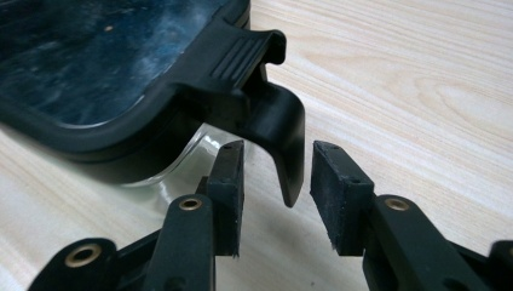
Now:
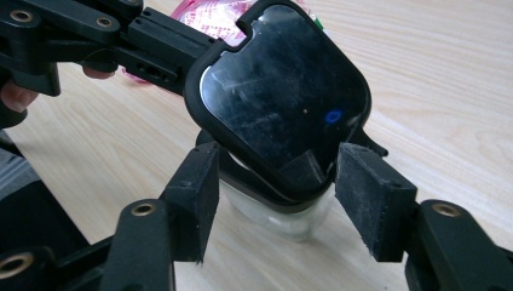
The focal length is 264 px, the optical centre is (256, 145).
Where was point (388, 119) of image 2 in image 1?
[317, 66]
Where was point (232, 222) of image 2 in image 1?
[99, 212]
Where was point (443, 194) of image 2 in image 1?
[382, 152]
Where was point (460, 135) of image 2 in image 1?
[398, 82]
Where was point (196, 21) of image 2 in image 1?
out of view
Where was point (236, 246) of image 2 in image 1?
hidden
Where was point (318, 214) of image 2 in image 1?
hidden
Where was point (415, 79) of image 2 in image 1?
[347, 22]
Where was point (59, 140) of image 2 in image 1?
out of view
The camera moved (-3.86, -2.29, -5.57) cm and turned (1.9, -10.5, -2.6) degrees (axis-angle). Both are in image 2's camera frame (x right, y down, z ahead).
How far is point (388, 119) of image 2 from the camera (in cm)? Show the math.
Match in image 1: (317, 66)
Lens distortion: small
Corrected for the turn = (317, 66) rotated by (-1.9, 10.5, 2.6) degrees = (374, 75)
Disparity in y = 75 − 119 = -44 px
Pixels from centre = 75 − 145 = -70 px
Depth = (focal length × move down − pixels from centre × move ahead) ÷ disparity = (264 × (-2.29) − (-70) × (-5.57)) ÷ (-44) = (-604.56 − 389.9) ÷ (-44) = -994.46 ÷ (-44) = 22.6 cm
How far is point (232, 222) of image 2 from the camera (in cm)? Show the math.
Match in image 1: (99, 212)
Lens distortion: small
Corrected for the turn = (99, 212) rotated by (-1.9, 10.5, 2.6) degrees = (155, 210)
Disparity in x = 155 − 232 = -77 px
Pixels from centre = 155 − 256 = -101 px
Depth = (focal length × move right − pixels from centre × move ahead) ÷ disparity = (264 × (-3.86) − (-101) × (-5.57)) ÷ (-77) = (-1019.04 − 562.57) ÷ (-77) = -1581.61 ÷ (-77) = 20.5 cm
